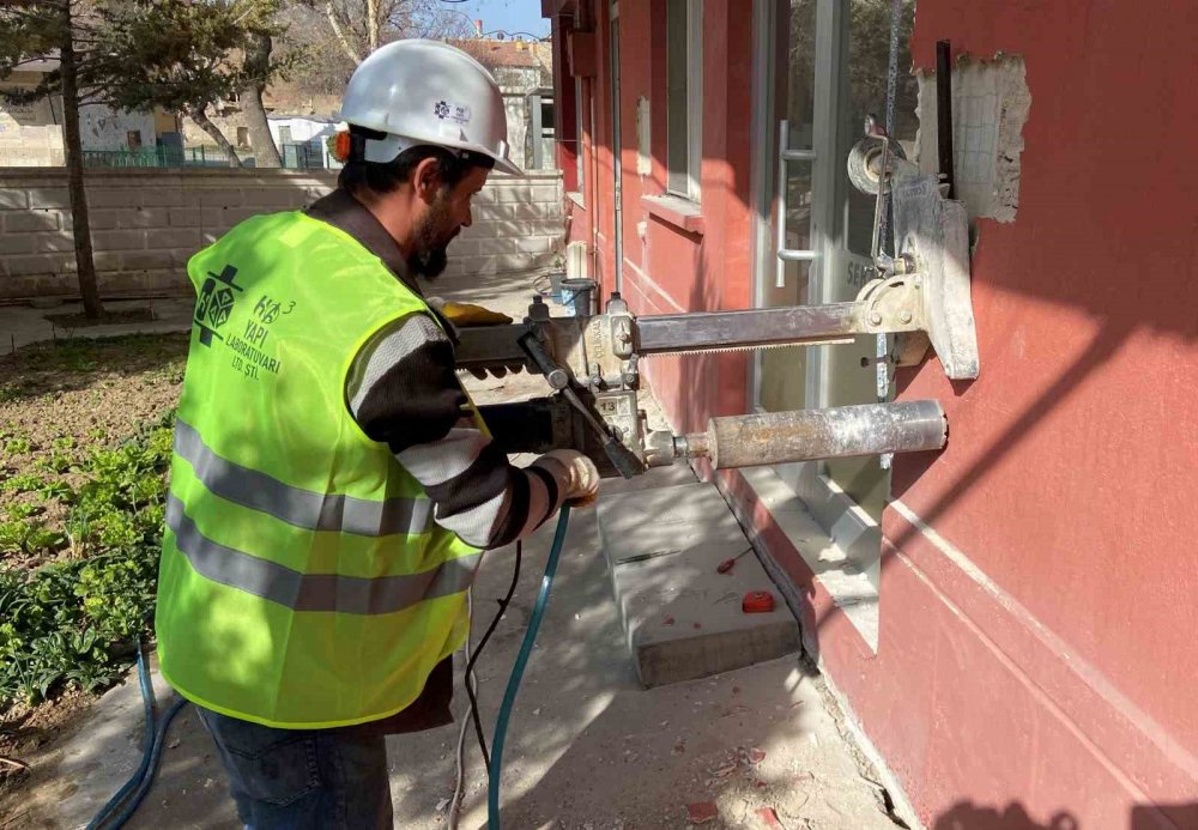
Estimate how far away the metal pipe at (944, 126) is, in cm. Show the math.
Edges: (945, 39), (947, 194)
Real size: about 33.2 cm
Size in pixels = sqrt((947 - 945)^2 + (194 - 39)^2) = 155 px
Focal length: about 910 px
Distance = focal length * real size / size in pixels = 910 * 33.2 / 155 = 194.9 cm
